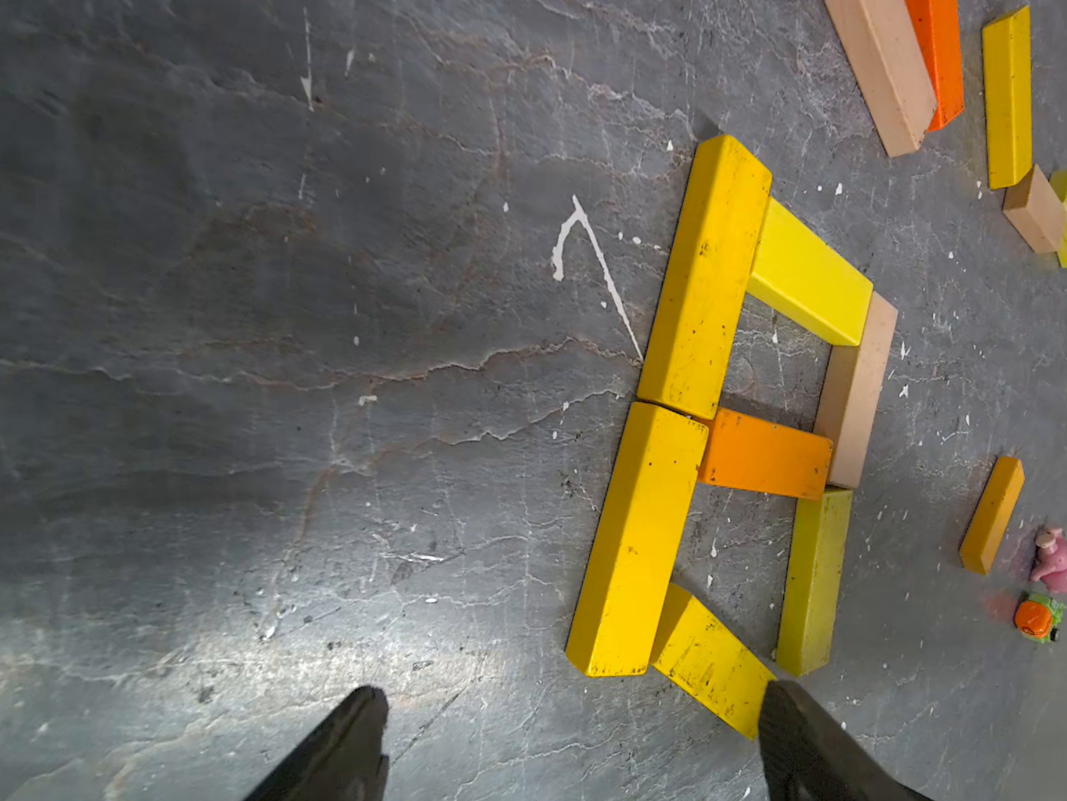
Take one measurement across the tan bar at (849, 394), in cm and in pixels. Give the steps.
True size: about 8.9 cm
Endpoints: (830, 483), (873, 292)
Apparent size = sqrt((873 - 830)^2 + (483 - 292)^2) = 196 px
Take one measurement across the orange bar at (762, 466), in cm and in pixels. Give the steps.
True size: about 2.8 cm
Endpoints: (759, 491), (770, 422)
Apparent size = sqrt((770 - 759)^2 + (491 - 422)^2) = 70 px
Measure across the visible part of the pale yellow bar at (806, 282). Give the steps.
True size: about 3.4 cm
Endpoints: (786, 316), (829, 246)
Apparent size = sqrt((829 - 786)^2 + (316 - 246)^2) = 82 px
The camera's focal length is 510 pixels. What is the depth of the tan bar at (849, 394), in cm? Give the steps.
Depth = focal length * true size / apparent size = 510 * 8.9 / 196 = 23.2 cm
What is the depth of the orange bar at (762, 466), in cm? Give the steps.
Depth = focal length * true size / apparent size = 510 * 2.8 / 70 = 20.4 cm
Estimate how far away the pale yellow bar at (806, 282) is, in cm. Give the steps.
Depth = focal length * true size / apparent size = 510 * 3.4 / 82 = 21.1 cm
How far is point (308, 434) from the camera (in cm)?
12.6
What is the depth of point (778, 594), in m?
0.26
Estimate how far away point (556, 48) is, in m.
0.15
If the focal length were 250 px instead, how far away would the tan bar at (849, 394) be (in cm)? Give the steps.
Depth = focal length * true size / apparent size = 250 * 8.9 / 196 = 11.4 cm
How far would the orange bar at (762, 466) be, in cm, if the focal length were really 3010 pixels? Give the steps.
Depth = focal length * true size / apparent size = 3010 * 2.8 / 70 = 120.4 cm
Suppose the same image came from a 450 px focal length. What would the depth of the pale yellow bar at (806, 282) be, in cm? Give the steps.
Depth = focal length * true size / apparent size = 450 * 3.4 / 82 = 18.7 cm
